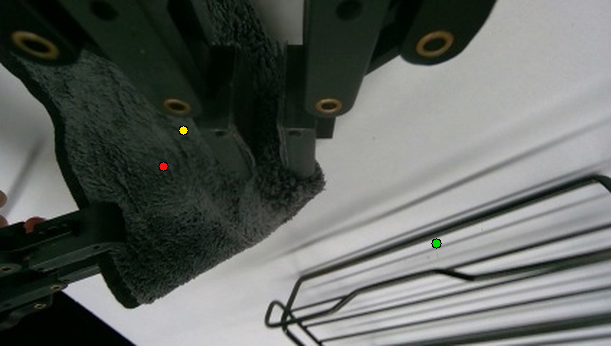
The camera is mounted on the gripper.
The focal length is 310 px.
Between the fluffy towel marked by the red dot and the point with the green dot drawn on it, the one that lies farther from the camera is the point with the green dot drawn on it.
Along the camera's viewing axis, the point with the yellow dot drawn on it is 16 cm out.
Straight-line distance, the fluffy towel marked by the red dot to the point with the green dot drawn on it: 17 cm.
